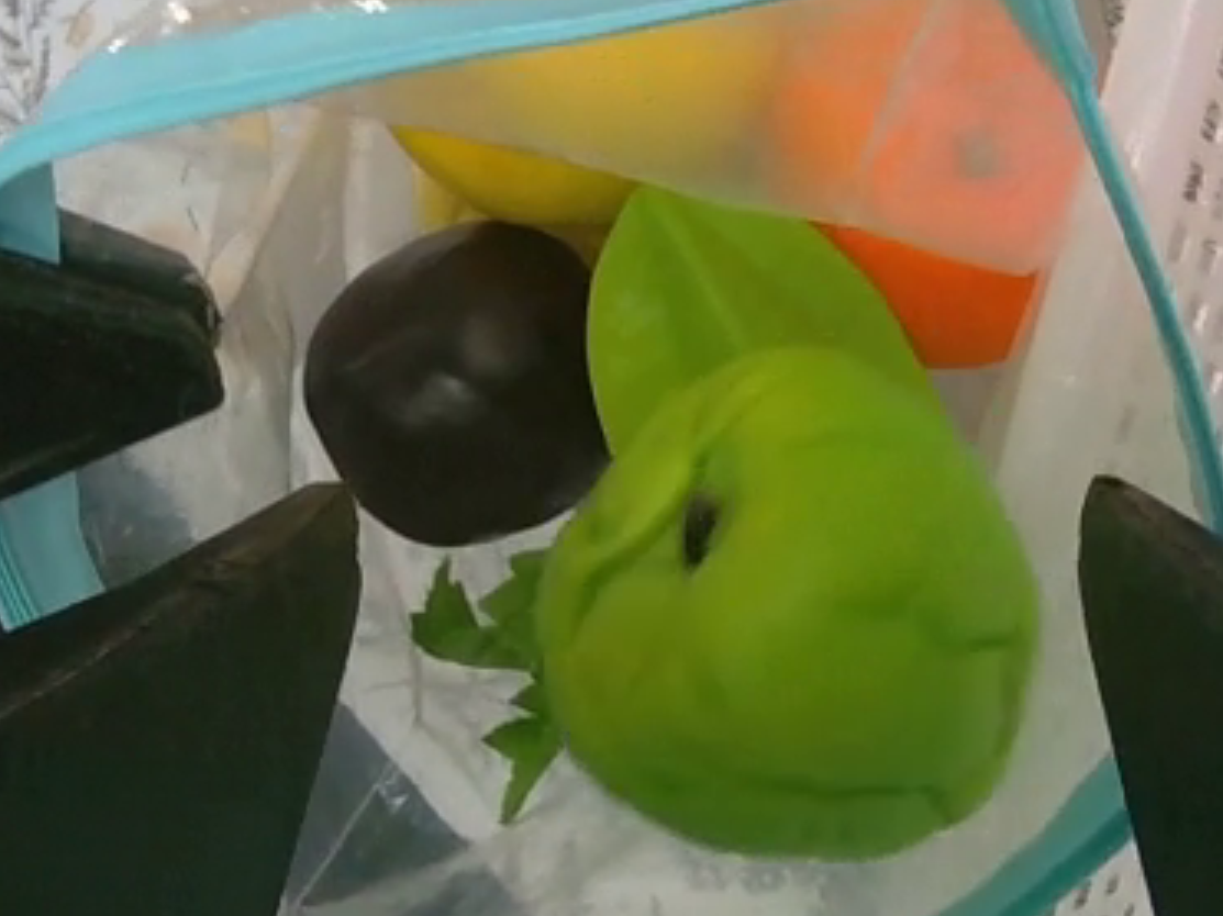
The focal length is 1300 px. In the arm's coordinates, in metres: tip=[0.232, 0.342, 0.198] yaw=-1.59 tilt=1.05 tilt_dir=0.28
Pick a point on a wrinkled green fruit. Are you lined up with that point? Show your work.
Wrinkled green fruit: at (789, 584)
Where the gripper would land if lowered straight down: (797, 514)
Offset right in the image ≈ 0.001 m
Offset up in the image ≈ -0.009 m
Image right, in the arm's axes = (cos(yaw), sin(yaw)) = (cos(-1.59), sin(-1.59)) = (-0.019, -1.000)
Image up, in the arm's axes = (-sin(yaw), cos(yaw)) = (1.000, -0.019)
Move = offset right × image right + offset up × image up = 0.001 × (-0.019, -1.000) + (-0.009) × (1.000, -0.019) = (-0.009, -0.001) m
New position = tip + move = (0.232, 0.342) + (-0.009, -0.001) = (0.223, 0.341) m
Distance to move = √((-0.009)² + (-0.001)²) = 0.009 m
Lined up (within 0.02 m)? 0.009 < 0.02, so yes
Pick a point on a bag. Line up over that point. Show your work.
Bag: at (578, 4)
Where the gripper would land if lowered straight down: (797, 514)
Offset right in the image ≈ 0.006 m (as if seen from straight overhead; perspective puts the point's pixel left of the landing spot)
Offset up in the image ≈ 0.046 m
Image right, in the arm's axes = (cos(yaw), sin(yaw)) = (cos(-1.59), sin(-1.59)) = (-0.019, -1.000)
Image up, in the arm's axes = (-sin(yaw), cos(yaw)) = (1.000, -0.019)
Move = offset right × image right + offset up × image up = 0.006 × (-0.019, -1.000) + 0.046 × (1.000, -0.019) = (0.046, -0.007) m
New position = tip + move = (0.232, 0.342) + (0.046, -0.007) = (0.278, 0.335) m
Distance to move = √(0.046² + (-0.007)²) = 0.047 m
Lined up to begin with (within 0.02 m)? 0.047 ≥ 0.02, so no
